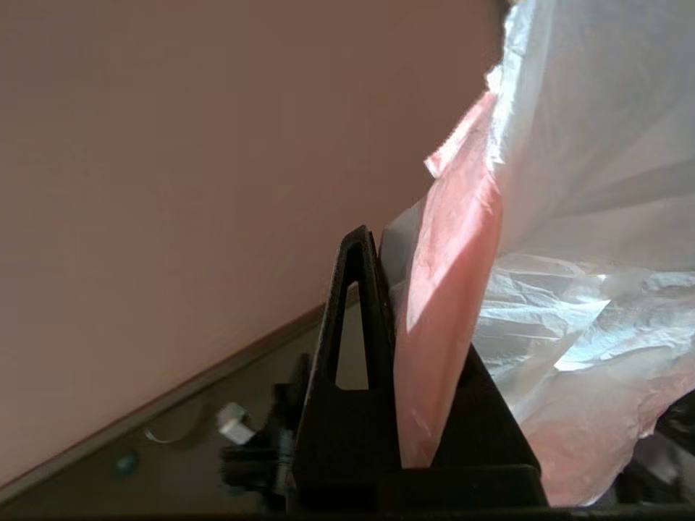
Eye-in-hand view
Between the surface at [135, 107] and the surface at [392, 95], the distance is 0.358 m.
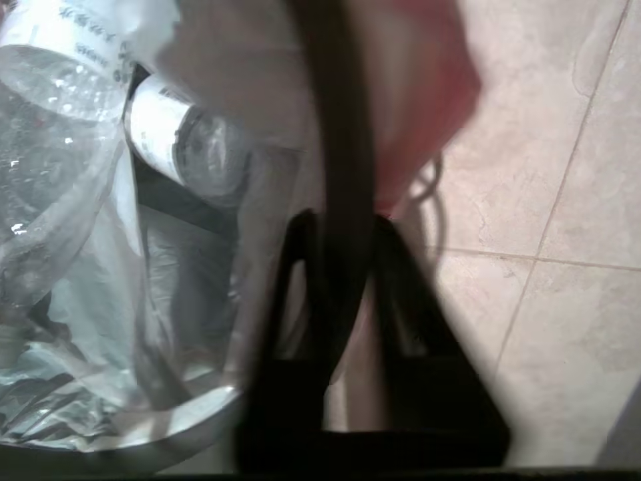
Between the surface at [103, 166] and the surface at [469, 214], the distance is 0.333 m.
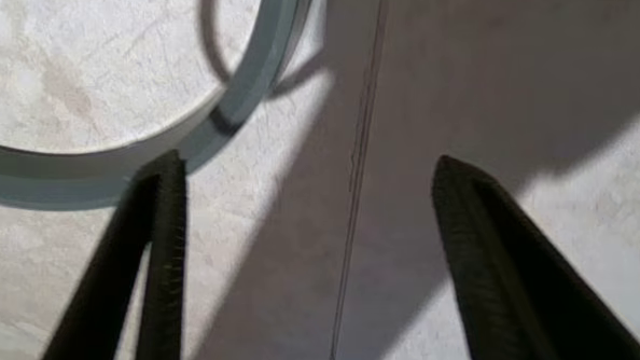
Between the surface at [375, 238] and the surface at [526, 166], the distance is 0.070 m.
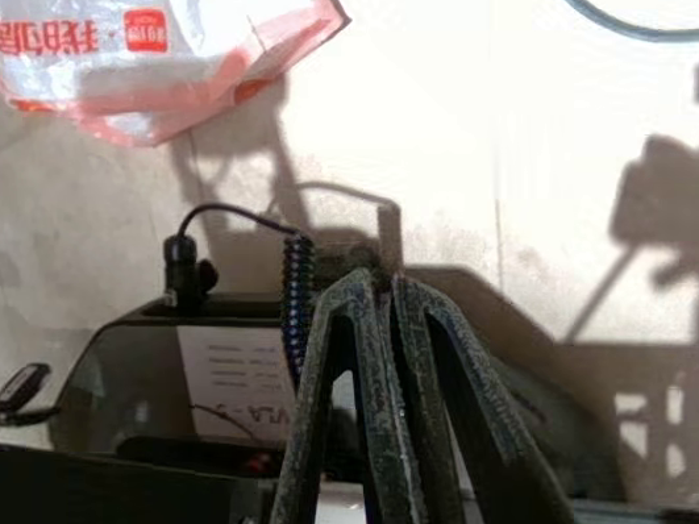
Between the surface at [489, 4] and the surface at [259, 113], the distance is 0.241 m.
